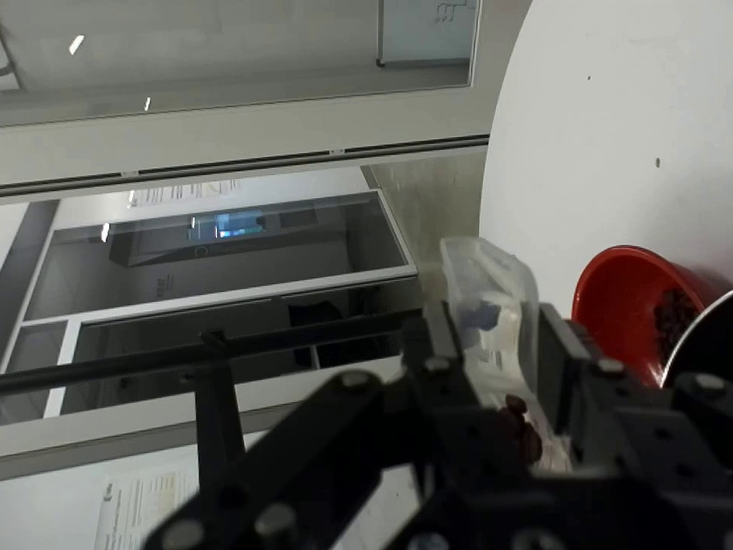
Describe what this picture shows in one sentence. A black gripper holds a clear plastic bag or container beside a white table with a red bowl of small dark pieces on it, with glass-panelled walls or doors in the background, all seen sideways.
Is pixel (508, 154) more than 1 metre from where the picture was taken? (yes/no) No.
What is the distance between pixel (456, 276) and pixel (161, 124), measured point to point in metres? 1.536 metres.
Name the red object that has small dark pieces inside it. A red bowl
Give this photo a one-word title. Gripper
If you stretched a string from the point at (495, 282) straight to pixel (281, 344), how long would it be in metres? 0.647 metres.
Camera distance of pixel (456, 276) in metres? 0.172 metres.
